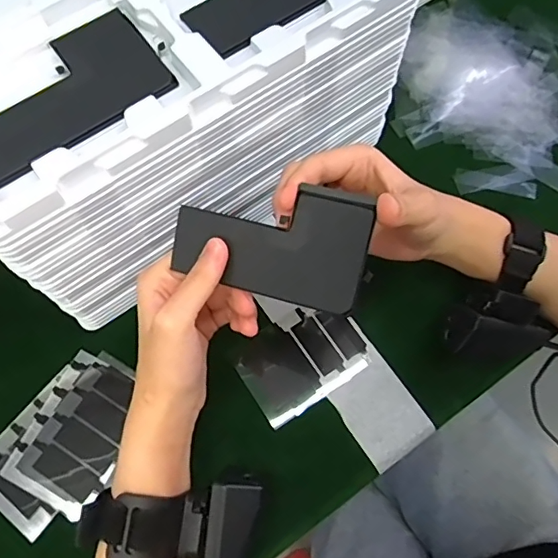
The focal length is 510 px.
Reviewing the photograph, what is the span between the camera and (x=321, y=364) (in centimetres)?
36.3

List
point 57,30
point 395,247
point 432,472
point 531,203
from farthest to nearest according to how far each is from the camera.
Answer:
point 432,472
point 531,203
point 395,247
point 57,30

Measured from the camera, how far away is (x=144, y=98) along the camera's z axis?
262 mm

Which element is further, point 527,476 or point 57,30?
point 527,476

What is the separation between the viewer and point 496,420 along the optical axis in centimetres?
50.3

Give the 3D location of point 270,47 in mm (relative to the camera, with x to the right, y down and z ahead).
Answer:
(-4, -124, 273)

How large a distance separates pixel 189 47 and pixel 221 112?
0.037m

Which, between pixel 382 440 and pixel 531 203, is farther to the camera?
pixel 531 203

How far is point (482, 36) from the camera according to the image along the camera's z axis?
0.463 meters

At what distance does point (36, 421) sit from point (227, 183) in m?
0.205

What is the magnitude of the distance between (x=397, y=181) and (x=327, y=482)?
0.651 ft

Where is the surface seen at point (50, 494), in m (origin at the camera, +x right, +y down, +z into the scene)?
(-0.148, 0.140, 0.323)

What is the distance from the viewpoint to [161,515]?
0.271m

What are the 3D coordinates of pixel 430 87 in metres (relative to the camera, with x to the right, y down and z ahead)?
(0.131, -0.166, 0.444)

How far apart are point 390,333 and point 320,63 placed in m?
0.186

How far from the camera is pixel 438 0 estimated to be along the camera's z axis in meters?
0.472

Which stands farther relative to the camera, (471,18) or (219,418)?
(471,18)

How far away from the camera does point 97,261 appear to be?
0.300 metres

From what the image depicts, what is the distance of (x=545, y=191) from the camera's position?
414 millimetres

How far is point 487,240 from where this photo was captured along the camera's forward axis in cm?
32.4

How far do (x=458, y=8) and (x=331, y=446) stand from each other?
1.356ft

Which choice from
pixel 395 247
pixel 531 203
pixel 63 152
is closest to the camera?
pixel 63 152

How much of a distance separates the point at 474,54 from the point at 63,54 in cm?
35.0
